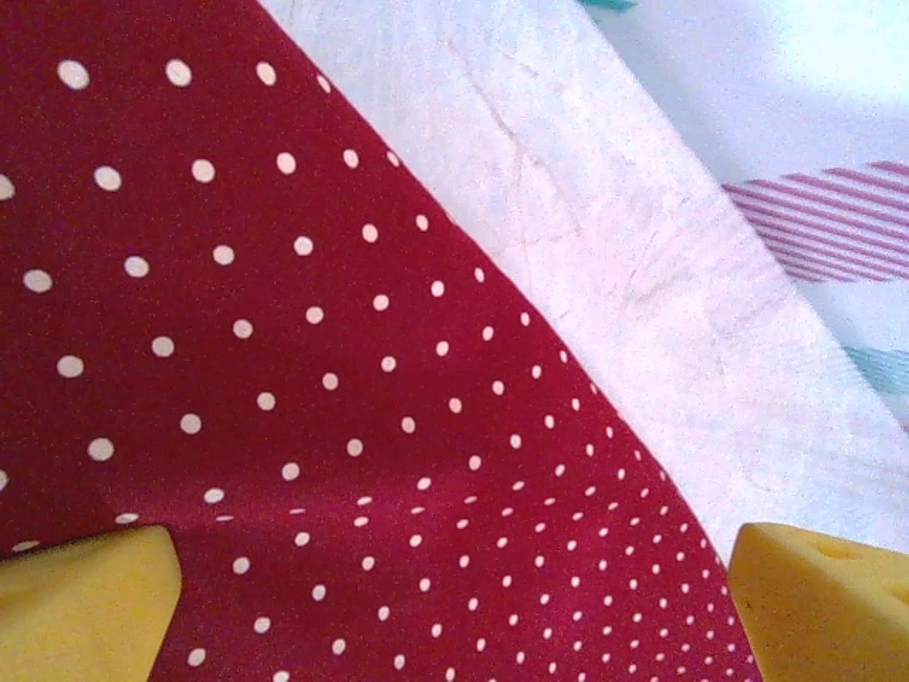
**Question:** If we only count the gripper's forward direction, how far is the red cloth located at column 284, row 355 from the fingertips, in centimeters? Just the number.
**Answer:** 1.8

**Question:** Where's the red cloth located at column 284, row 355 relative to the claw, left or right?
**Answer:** left

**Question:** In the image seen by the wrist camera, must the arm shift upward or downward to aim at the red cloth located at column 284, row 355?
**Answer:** up

